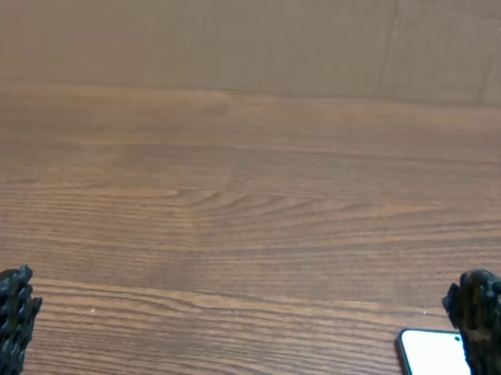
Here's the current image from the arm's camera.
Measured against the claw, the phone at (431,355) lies right.
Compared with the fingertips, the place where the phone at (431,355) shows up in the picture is lower.
